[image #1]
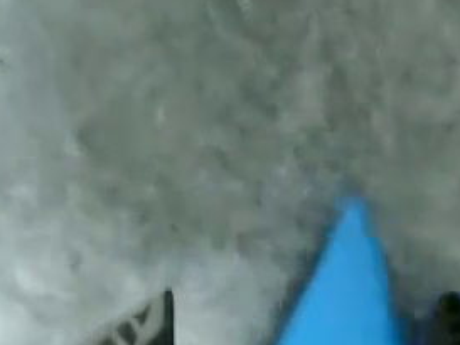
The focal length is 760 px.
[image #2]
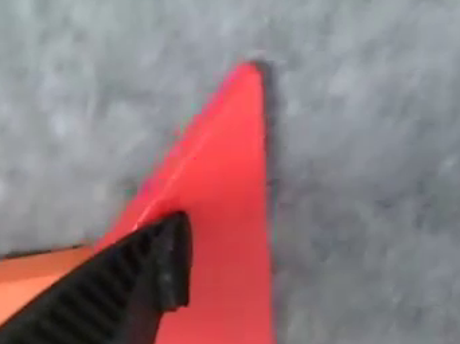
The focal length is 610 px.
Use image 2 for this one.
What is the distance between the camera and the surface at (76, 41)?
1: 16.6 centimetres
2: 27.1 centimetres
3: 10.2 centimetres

3

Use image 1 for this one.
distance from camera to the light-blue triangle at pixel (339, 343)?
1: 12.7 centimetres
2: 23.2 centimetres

1

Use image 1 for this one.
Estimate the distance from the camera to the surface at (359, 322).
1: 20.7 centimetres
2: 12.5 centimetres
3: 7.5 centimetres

2

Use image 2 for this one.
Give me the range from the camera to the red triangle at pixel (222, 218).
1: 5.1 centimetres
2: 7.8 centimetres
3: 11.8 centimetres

3

